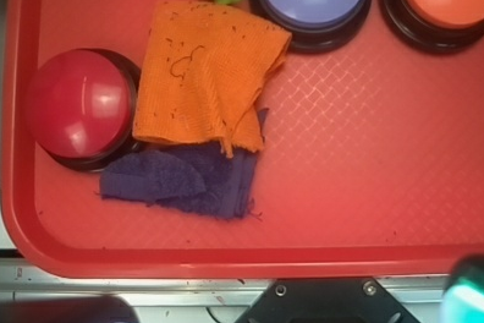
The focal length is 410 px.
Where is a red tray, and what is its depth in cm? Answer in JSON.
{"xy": [438, 195], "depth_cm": 28.0}
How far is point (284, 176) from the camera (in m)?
0.28
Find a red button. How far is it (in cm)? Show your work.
Location: (78, 104)
Edges: (76, 168), (85, 49)
Size in the image = sqrt((85 - 76)**2 + (168 - 49)**2) = 119 px
Physical size ~ 7.7 cm
Depth = focal length * physical size / size in the image = 410 * 7.7 / 119 = 26.5 cm
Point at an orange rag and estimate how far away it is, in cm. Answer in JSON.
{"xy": [203, 76], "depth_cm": 23.6}
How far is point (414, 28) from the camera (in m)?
0.27
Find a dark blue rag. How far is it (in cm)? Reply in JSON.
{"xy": [183, 179], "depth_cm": 25.8}
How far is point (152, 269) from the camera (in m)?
0.27
